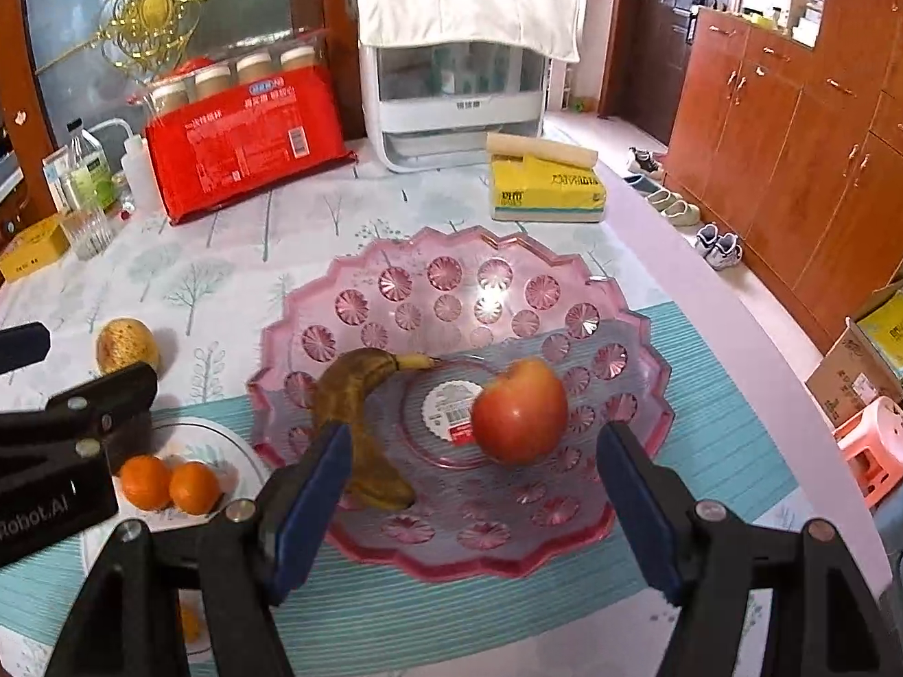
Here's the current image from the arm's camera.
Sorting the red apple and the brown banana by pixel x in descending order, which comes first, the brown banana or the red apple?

the red apple

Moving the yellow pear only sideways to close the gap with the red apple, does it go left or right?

right

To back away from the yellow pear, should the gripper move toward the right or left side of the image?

right

